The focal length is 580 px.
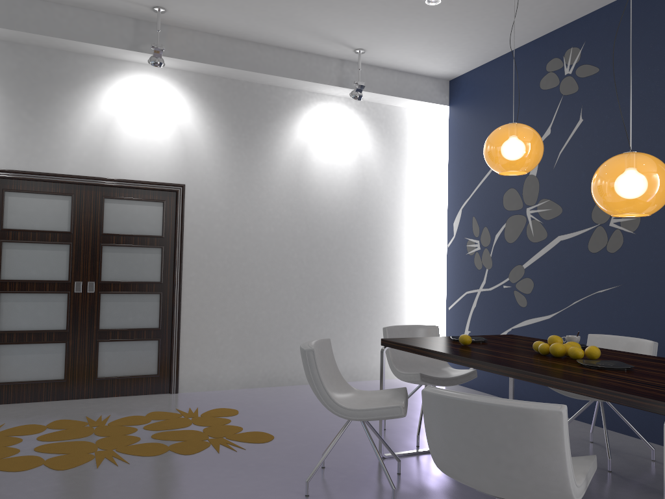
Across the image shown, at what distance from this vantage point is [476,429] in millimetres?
1939

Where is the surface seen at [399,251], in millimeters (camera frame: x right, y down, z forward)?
(782, 27, 6767)

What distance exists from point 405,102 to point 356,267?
1.99m

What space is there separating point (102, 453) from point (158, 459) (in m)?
0.40

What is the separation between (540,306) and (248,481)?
3253mm

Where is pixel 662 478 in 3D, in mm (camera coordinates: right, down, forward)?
(2021, 1404, 3532)

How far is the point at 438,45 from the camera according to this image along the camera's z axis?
5748 mm

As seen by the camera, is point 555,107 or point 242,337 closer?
point 555,107

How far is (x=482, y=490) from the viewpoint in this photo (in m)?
2.07

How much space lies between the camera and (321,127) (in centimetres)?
638

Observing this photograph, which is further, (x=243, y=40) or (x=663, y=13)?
(x=243, y=40)

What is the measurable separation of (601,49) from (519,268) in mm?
2063

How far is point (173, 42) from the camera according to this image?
543 centimetres

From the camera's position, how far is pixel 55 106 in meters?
5.26

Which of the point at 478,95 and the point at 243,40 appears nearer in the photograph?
the point at 243,40

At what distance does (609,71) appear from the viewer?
15.6ft

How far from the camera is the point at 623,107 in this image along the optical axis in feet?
15.2

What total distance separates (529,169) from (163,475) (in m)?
2.85

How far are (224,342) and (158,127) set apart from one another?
7.33 ft

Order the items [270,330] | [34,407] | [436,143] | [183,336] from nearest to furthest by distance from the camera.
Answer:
[34,407]
[183,336]
[270,330]
[436,143]

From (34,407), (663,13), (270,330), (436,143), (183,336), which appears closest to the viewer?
(663,13)

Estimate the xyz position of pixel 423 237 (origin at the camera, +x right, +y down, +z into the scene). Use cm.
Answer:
(110, -14, 692)

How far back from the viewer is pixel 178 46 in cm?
545
